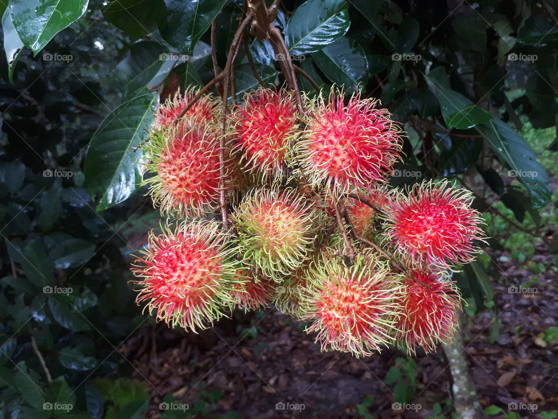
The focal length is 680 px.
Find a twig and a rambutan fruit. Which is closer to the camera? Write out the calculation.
Twig: pixel (40, 356), depth ~ 62.8 cm
Rambutan fruit: pixel (186, 275), depth ~ 37.2 cm
Depths: 37.2 < 62.8
Answer: rambutan fruit
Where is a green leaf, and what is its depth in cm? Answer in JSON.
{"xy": [119, 151], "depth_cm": 44.1}
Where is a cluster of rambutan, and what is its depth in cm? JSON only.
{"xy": [301, 223], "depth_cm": 39.4}
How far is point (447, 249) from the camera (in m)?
0.40
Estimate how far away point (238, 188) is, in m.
0.42
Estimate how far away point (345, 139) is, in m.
0.37
